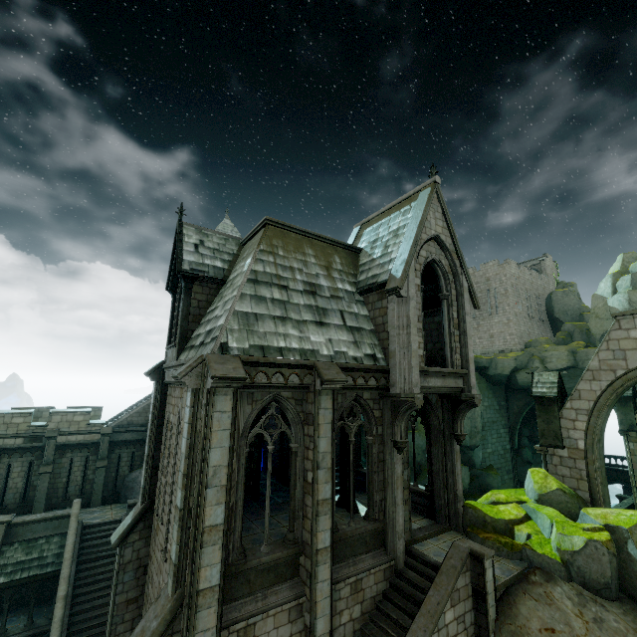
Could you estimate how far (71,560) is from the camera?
15859 millimetres

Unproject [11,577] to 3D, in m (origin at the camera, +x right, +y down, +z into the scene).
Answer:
(-15.04, 12.70, 15.60)

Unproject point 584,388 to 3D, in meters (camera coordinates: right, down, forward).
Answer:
(11.85, 3.12, 14.17)

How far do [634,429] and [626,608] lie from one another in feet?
54.3

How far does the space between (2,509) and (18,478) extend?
1672 millimetres

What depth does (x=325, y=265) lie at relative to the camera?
14.0 m

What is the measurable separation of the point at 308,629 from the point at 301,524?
2.52 meters

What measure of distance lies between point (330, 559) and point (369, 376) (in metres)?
5.67

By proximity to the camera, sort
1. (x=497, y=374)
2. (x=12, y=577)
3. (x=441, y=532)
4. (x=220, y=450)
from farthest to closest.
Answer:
(x=497, y=374) → (x=12, y=577) → (x=441, y=532) → (x=220, y=450)

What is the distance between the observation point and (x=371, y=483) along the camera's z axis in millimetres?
11484

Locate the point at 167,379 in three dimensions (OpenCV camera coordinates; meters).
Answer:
(-6.32, 2.57, 13.35)

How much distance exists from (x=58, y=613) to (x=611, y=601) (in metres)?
21.3

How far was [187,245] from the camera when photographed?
13.6 metres

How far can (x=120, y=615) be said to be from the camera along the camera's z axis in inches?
465

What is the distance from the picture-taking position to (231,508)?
8.57m

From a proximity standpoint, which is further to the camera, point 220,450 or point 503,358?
point 503,358

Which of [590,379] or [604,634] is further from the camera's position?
[590,379]

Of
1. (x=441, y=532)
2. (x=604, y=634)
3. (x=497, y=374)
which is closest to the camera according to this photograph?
(x=604, y=634)

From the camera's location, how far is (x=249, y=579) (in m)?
8.59

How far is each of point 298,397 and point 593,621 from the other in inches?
412

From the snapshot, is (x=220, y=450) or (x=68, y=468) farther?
(x=68, y=468)

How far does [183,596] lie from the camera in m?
7.36

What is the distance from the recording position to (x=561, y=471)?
14.5m
